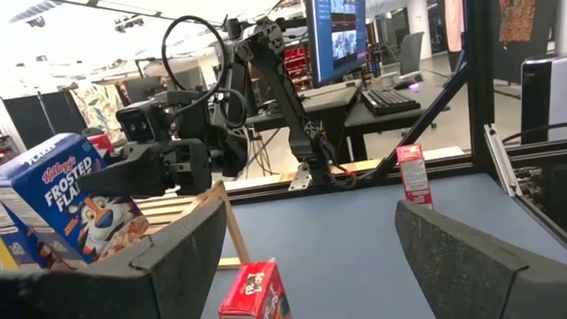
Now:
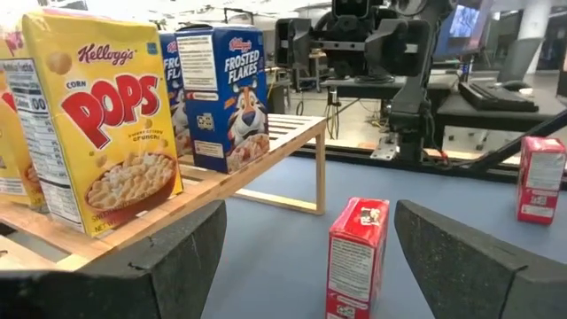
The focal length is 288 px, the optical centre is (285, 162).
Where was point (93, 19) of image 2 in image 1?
out of view
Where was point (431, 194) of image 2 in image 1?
[343, 214]
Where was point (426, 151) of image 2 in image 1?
[334, 171]
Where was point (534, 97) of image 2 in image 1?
[419, 91]
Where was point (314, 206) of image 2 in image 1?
[238, 261]
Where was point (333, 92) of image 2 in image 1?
[252, 128]
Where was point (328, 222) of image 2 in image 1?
hidden
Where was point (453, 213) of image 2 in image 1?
[360, 229]
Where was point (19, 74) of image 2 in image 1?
out of view
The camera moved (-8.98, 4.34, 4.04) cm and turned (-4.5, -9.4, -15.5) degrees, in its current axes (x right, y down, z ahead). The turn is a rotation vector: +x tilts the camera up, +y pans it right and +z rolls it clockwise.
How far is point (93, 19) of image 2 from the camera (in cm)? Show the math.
Same point in image 1: out of view, so can't triangulate
Depth by eye ≈ 15.3 cm
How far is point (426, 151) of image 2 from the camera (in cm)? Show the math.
Same point in image 1: (334, 171)
Lens distortion: small
Without the rotation = (334, 171) rotated by (4.5, 9.4, 15.5) degrees = (382, 168)
Parallax in x = 382 - 426 = -44 px
Pixels from centre = 382 - 285 = 97 px
Depth = (focal length * move right - pixels from centre * move ahead) / parallax = (288 * (-8.98) - 97 * 4.04) / (-44) = (-2586.24 - 391.88) / (-44) = -2978.12 / (-44) = 67.7 cm
